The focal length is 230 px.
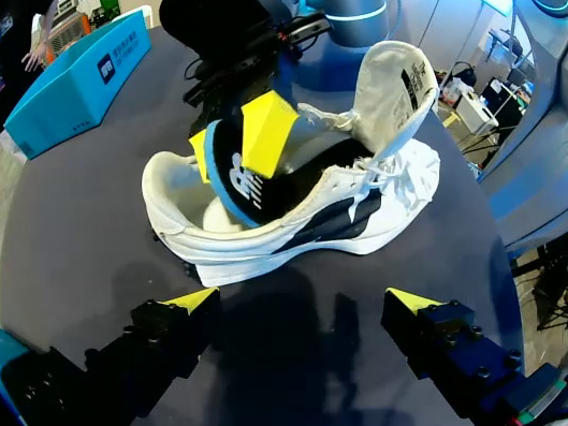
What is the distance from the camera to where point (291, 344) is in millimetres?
178

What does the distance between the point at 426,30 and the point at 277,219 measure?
8.385ft

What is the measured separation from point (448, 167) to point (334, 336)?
290mm

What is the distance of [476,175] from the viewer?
740 mm

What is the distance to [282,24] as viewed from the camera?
4.86 inches

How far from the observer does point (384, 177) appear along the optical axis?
0.504 feet

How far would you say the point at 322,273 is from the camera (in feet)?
0.683

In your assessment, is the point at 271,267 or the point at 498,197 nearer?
the point at 271,267

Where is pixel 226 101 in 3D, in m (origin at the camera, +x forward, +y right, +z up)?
(0.155, -0.046, 0.084)

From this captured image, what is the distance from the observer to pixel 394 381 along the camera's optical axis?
0.157 metres

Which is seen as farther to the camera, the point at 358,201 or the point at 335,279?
the point at 335,279

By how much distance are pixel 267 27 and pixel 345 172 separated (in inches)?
4.54

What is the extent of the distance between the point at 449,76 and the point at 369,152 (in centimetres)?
246.5

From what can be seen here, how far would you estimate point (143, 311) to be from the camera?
69 millimetres

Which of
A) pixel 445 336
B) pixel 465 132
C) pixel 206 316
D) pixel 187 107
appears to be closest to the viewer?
pixel 445 336

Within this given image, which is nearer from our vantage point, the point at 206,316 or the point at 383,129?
the point at 206,316

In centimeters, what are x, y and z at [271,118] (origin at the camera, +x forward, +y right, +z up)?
(10.4, -0.7, 4.6)

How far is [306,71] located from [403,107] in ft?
1.059

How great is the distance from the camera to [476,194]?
256 mm

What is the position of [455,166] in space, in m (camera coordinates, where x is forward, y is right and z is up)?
(0.278, 0.269, 0.072)

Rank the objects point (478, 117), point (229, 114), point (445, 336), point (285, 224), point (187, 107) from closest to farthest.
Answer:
point (445, 336) → point (285, 224) → point (229, 114) → point (187, 107) → point (478, 117)

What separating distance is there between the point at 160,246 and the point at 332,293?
0.590 feet

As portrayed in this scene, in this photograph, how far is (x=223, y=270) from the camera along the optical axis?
0.182 m
